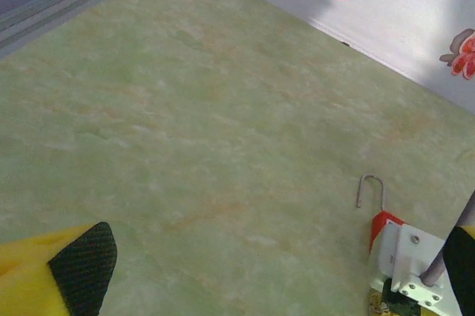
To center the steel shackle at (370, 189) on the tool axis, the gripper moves 10.6 cm right and 20.8 cm down.
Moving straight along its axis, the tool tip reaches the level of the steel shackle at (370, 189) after 25.0 cm.
